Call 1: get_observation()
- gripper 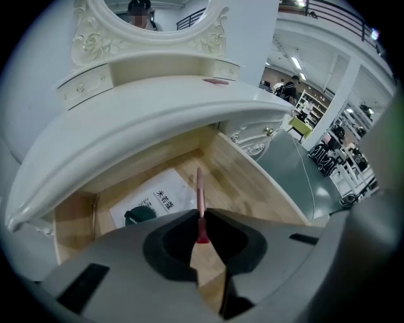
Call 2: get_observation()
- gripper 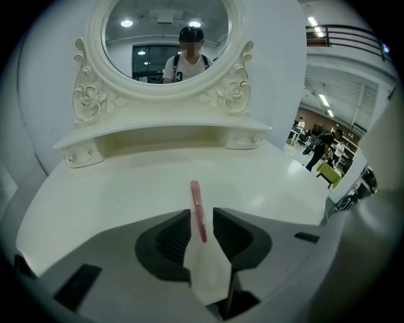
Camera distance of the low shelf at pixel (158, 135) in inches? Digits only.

12.2

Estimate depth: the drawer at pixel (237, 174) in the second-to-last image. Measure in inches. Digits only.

6.0

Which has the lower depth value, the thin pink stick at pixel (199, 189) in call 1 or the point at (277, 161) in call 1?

thin pink stick at pixel (199, 189) in call 1

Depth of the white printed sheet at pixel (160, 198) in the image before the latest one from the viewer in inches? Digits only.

5.9

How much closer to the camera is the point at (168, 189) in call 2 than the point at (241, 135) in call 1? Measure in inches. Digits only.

2.7

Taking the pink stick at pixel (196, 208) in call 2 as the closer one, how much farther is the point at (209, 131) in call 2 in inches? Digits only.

8.6

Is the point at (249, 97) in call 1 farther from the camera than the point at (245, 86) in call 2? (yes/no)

No.

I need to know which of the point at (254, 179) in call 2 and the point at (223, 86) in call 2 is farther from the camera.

point at (223, 86) in call 2

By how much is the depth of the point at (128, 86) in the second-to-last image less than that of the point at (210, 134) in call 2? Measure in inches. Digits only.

7.7

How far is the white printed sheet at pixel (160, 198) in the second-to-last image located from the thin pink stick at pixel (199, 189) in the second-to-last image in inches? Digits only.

2.9

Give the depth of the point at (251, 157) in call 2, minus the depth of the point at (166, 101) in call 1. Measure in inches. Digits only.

7.6

